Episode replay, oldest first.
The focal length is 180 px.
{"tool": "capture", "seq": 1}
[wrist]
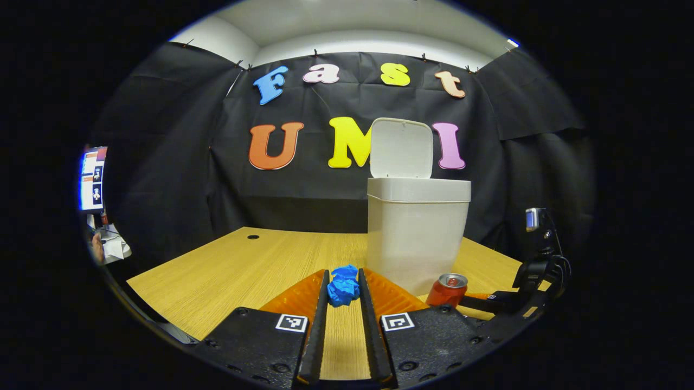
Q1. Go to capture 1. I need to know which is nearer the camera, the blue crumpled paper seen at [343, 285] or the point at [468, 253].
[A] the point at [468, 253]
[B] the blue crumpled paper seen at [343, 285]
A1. B

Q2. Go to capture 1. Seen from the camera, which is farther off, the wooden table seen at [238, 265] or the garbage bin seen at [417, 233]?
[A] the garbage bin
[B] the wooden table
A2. B

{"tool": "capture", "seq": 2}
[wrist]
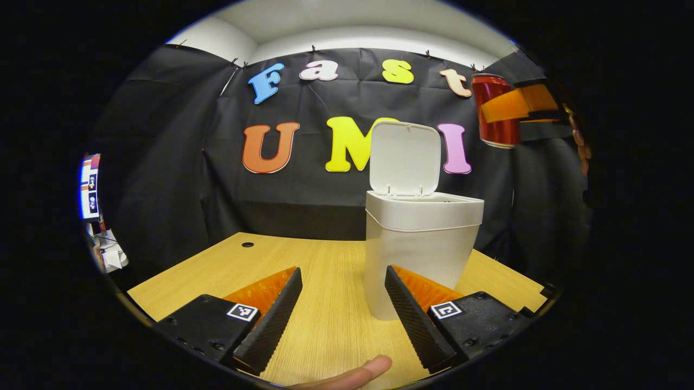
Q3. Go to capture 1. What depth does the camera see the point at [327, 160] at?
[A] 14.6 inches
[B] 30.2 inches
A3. B

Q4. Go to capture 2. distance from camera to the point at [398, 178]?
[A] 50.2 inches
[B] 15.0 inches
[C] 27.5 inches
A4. B

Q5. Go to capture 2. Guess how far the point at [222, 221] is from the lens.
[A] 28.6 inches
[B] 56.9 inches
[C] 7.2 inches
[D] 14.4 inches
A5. A

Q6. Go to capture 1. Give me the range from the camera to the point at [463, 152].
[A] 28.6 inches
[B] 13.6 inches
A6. A

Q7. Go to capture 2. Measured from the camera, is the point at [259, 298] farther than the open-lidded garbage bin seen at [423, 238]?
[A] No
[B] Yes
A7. A

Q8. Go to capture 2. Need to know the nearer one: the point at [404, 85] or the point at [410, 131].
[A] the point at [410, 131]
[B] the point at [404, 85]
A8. A

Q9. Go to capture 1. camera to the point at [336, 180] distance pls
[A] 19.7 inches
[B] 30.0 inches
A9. B

